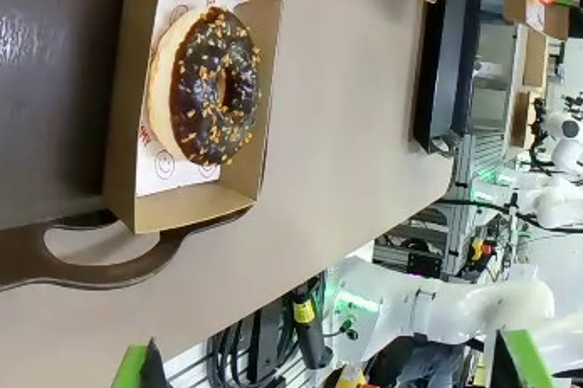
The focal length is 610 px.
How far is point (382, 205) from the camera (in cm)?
78.9
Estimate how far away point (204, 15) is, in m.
0.324
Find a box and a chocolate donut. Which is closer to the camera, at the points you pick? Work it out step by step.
Box: at (204, 202), depth ≈ 37.2 cm
Chocolate donut: at (204, 74), depth ≈ 33.1 cm
Depths: 33.1 < 37.2
Answer: chocolate donut
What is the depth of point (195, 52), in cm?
32.2
